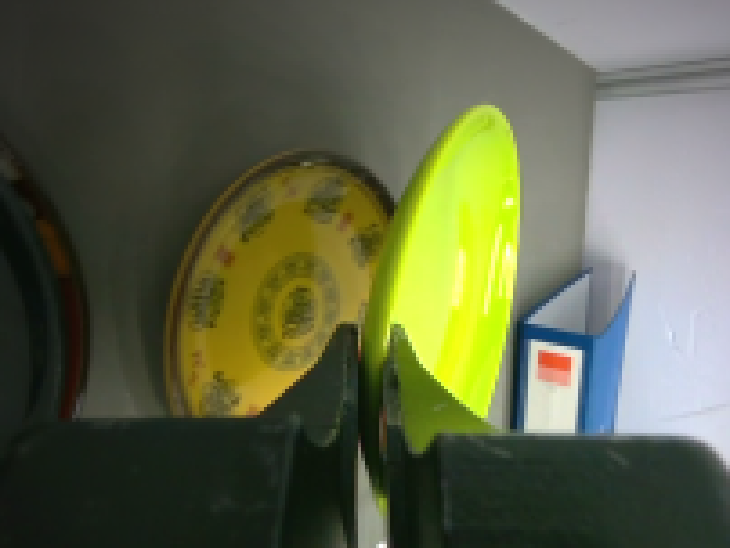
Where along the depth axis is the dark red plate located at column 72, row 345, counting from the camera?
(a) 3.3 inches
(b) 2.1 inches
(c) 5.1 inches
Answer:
(c) 5.1 inches
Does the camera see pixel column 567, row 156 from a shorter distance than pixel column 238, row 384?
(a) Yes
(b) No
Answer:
(b) No
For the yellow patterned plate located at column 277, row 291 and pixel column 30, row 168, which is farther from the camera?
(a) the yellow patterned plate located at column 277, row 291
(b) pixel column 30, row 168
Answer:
(a) the yellow patterned plate located at column 277, row 291
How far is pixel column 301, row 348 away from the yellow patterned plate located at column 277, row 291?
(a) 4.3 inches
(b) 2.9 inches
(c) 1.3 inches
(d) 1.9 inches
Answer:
(c) 1.3 inches
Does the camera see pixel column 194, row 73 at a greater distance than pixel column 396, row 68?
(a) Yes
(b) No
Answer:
(b) No
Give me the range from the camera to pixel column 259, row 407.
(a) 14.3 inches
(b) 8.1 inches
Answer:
(b) 8.1 inches
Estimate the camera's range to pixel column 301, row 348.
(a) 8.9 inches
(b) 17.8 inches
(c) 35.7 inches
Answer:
(a) 8.9 inches
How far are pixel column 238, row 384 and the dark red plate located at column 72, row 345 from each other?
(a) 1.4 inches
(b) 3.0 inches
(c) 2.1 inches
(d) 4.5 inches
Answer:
(b) 3.0 inches
